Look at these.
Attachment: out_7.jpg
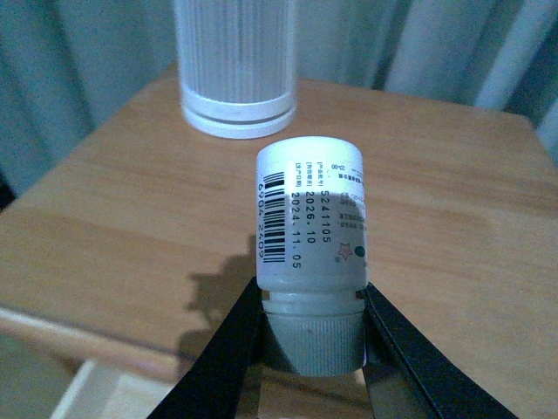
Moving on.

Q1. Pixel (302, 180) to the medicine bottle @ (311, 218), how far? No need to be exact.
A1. 1 cm

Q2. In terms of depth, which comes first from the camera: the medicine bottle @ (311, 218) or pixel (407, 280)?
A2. the medicine bottle @ (311, 218)

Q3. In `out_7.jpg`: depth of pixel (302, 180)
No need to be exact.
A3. 9 cm

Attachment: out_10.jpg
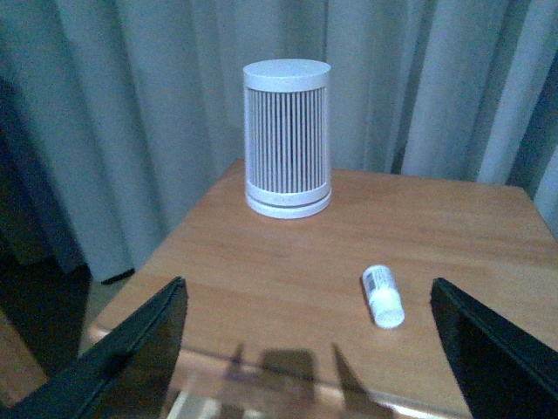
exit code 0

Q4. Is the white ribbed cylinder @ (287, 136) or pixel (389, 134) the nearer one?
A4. the white ribbed cylinder @ (287, 136)

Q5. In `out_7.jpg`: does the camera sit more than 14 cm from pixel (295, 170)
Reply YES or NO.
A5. NO

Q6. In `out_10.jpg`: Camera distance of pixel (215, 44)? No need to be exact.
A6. 62 cm

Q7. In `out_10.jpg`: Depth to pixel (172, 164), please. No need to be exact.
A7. 75 cm

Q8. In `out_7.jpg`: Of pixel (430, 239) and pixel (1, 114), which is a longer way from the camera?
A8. pixel (1, 114)

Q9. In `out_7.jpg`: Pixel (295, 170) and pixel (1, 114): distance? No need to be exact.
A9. 87 cm

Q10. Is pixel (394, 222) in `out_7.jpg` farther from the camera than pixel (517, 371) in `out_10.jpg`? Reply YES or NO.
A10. YES

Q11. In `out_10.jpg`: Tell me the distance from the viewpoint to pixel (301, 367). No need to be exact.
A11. 29 cm

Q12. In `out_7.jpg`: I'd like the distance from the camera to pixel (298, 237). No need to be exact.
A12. 8 cm

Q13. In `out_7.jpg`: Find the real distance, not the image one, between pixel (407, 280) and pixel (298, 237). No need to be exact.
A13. 19 cm

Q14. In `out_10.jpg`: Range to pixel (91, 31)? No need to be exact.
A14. 63 cm

